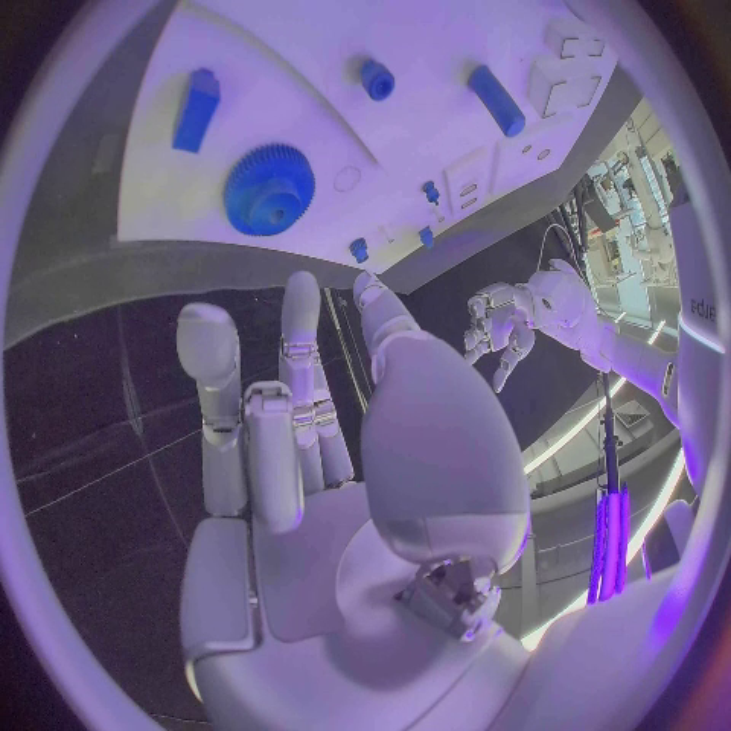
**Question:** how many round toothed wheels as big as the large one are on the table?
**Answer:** just one

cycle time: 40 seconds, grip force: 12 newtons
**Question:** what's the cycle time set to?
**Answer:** 40 seconds

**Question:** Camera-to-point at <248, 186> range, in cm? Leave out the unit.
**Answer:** 9.2

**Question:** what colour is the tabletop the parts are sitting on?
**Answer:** the tabletop is white.

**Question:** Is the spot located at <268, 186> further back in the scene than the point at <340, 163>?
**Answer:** no

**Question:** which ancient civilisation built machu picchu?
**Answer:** machu picchu was built by the inca.

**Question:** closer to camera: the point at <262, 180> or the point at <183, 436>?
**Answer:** point at <262, 180>

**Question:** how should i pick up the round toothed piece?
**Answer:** grip it by its raised centre

